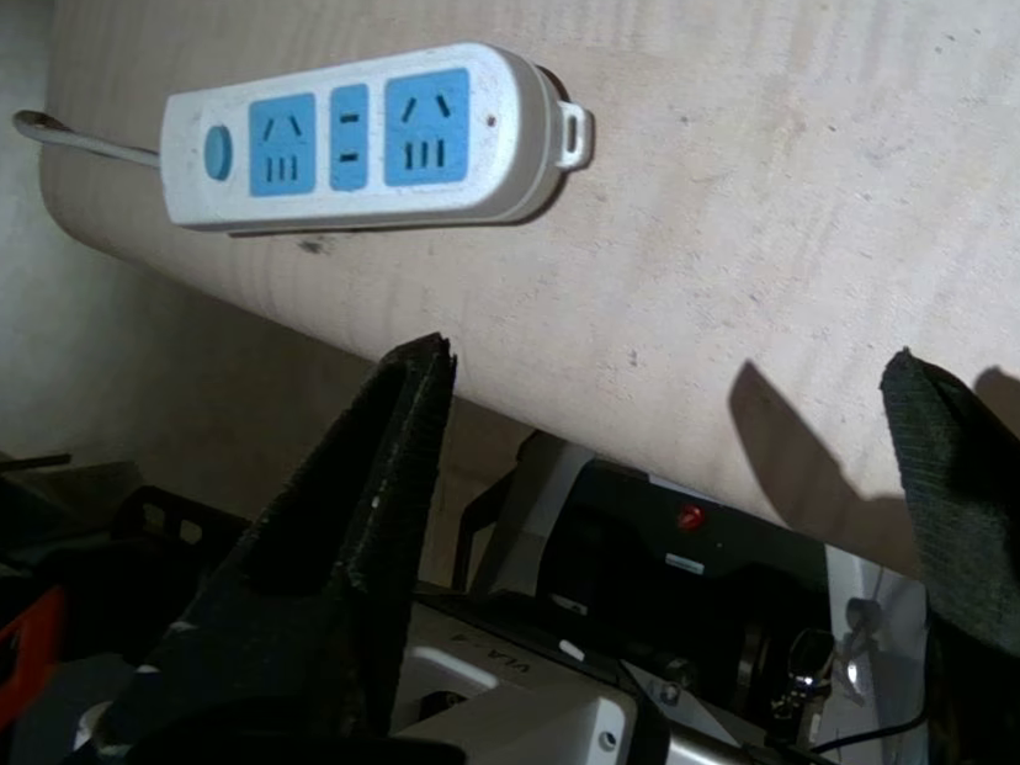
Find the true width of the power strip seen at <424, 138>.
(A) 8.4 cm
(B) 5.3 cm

B

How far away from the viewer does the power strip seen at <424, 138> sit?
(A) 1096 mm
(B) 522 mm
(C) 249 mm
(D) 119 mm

C

